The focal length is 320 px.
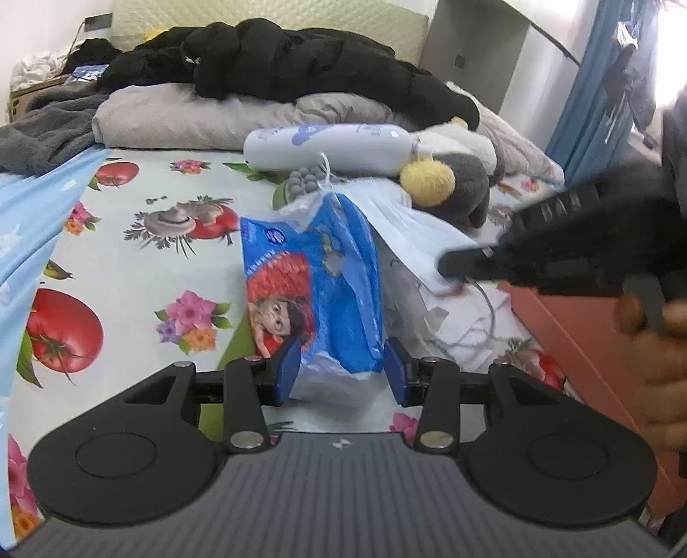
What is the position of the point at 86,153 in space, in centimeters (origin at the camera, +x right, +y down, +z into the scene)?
(-41.1, -18.7, 36.7)

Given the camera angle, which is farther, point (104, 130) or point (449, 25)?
point (449, 25)

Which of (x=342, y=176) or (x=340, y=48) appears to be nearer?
(x=342, y=176)

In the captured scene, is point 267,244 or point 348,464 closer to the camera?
point 348,464

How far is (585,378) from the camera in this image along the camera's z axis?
0.23 meters

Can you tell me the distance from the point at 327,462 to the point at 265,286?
0.16 m

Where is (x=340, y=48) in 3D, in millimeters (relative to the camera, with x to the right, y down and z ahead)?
(-5, -425, 512)

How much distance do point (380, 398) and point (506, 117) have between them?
7.097ft

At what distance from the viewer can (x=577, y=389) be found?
9.34 inches

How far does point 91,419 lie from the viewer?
0.05 m

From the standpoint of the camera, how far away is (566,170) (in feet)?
6.56

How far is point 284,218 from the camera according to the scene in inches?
9.05

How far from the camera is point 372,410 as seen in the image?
200mm

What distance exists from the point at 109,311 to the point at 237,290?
4.30 inches

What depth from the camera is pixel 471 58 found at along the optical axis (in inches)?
70.36

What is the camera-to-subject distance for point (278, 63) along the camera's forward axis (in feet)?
1.61

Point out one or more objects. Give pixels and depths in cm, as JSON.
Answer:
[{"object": "fruit-print bed sheet", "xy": [141, 265], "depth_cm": 24.2}, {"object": "blue tissue pack", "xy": [318, 292], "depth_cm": 20.5}]

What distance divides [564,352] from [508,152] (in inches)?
25.26
